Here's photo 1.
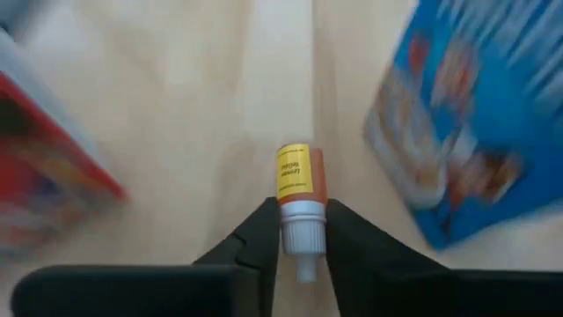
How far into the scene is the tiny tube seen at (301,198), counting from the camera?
approximately 0.099 m
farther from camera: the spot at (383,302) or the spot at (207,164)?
the spot at (207,164)
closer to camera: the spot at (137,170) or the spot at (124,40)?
the spot at (137,170)
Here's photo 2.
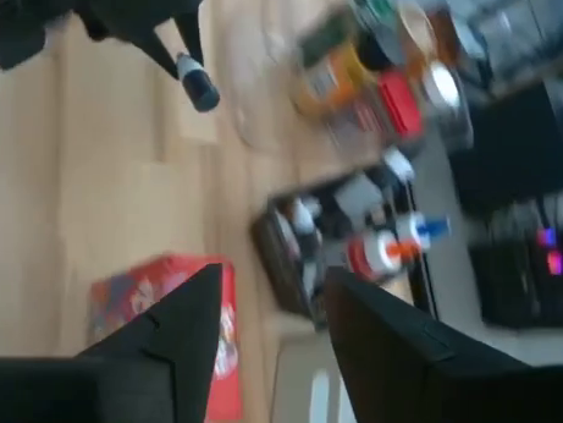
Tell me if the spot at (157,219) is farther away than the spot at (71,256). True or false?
true
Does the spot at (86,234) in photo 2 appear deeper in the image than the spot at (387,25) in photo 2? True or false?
false
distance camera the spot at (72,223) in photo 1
approximately 0.125 m
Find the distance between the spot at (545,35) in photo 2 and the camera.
approximately 2.764 m
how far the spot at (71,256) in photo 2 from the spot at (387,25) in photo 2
approximately 0.339 m
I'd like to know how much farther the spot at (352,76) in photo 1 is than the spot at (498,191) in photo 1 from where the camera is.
approximately 0.090 m
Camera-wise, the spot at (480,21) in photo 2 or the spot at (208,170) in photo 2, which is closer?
the spot at (208,170) in photo 2
